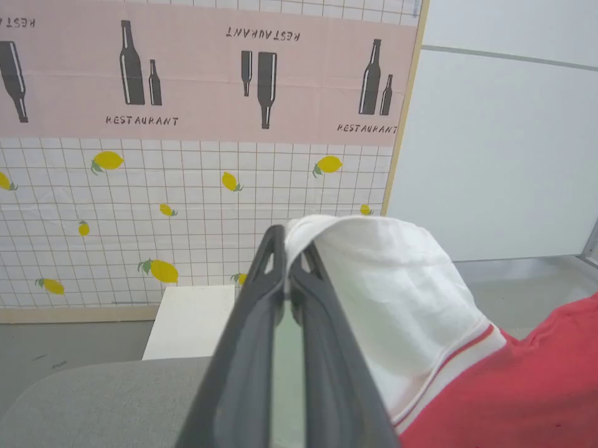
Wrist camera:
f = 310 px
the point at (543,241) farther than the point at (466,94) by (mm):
405
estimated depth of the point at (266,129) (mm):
802
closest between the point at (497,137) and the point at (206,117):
point at (206,117)
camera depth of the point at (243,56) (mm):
711
